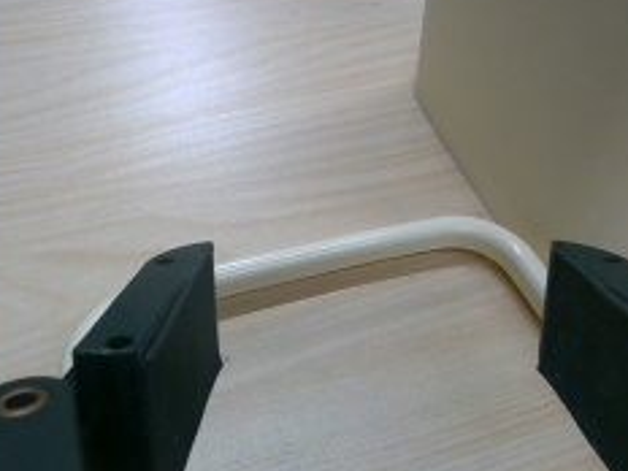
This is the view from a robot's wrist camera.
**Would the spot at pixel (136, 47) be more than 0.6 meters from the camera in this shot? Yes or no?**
No.

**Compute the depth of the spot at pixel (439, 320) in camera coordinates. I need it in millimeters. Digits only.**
201

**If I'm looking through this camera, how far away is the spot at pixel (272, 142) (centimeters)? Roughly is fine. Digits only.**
26

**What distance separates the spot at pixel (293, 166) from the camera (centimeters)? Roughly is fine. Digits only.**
25

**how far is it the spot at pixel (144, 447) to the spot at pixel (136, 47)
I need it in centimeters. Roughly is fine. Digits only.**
27

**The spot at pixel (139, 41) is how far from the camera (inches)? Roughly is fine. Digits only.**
12

